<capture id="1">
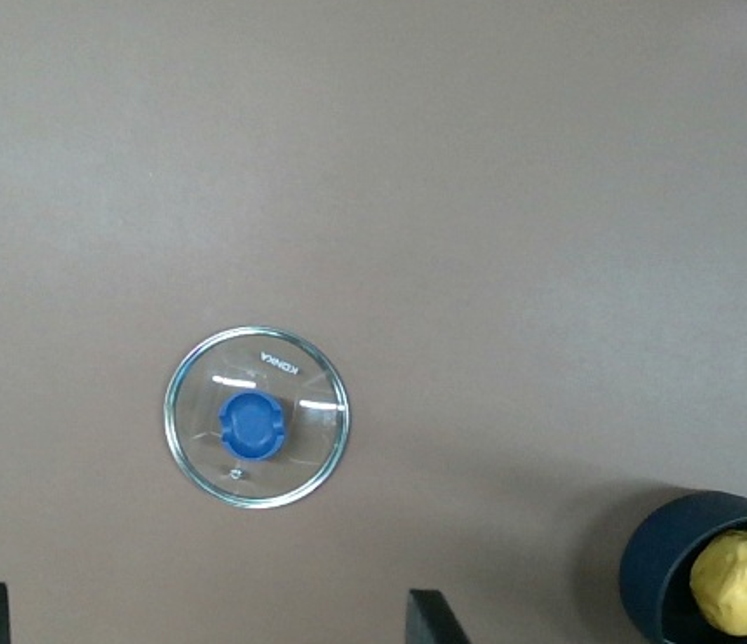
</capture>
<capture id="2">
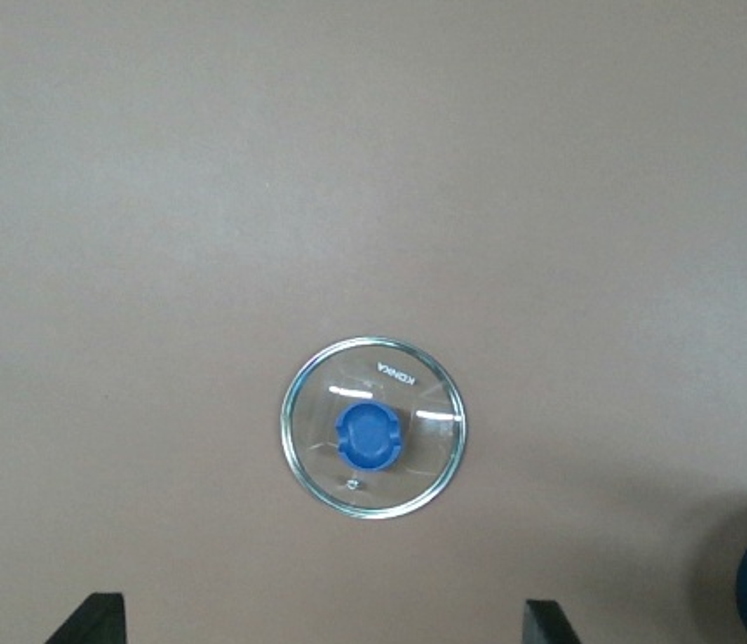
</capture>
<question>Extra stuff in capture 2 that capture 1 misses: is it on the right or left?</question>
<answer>Left.</answer>
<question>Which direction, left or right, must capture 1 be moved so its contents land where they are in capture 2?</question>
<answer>Right.</answer>
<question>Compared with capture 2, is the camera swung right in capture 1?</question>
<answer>Yes.</answer>
